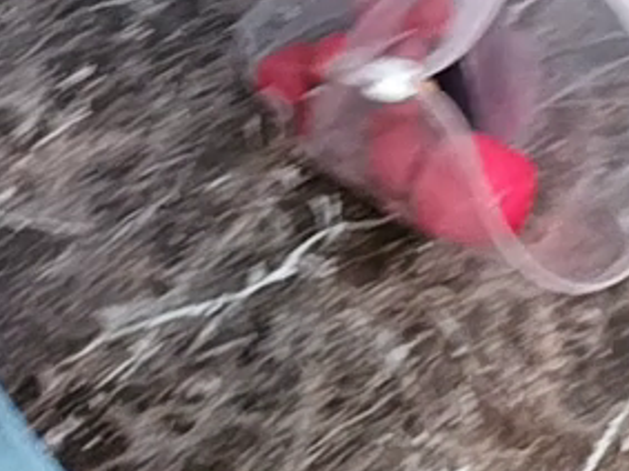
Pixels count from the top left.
The spot at (312, 421) appears at a camera distance of 0.421 meters.
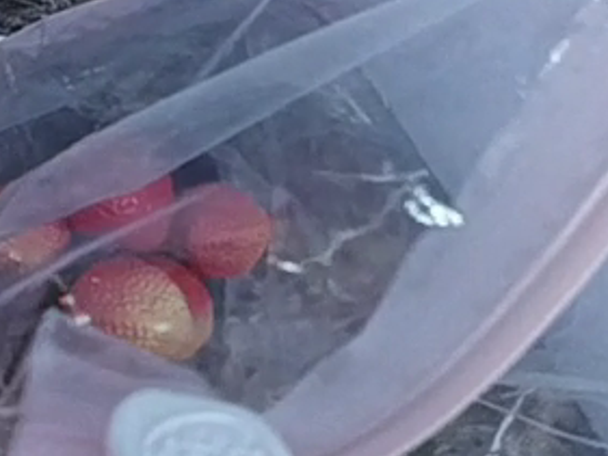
The spot at (27, 126) appears at a camera distance of 0.356 meters.
